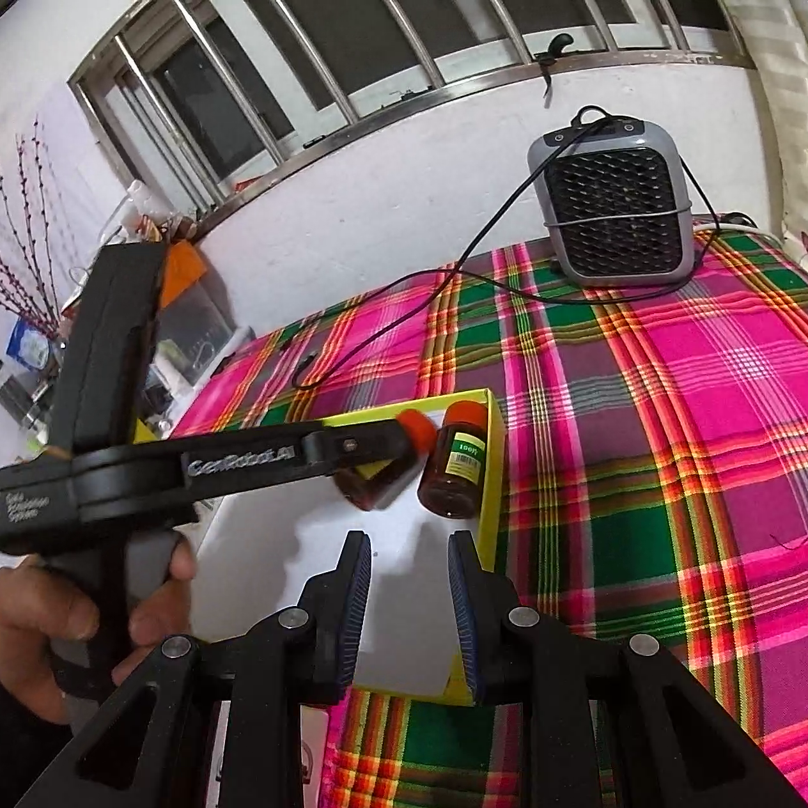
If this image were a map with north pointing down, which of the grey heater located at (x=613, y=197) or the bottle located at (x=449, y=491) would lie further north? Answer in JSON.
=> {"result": "the bottle"}
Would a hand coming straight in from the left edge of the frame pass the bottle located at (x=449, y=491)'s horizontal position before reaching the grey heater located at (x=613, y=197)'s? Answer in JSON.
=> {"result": "yes"}
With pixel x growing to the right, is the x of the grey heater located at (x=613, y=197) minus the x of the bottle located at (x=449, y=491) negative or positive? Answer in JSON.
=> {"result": "positive"}
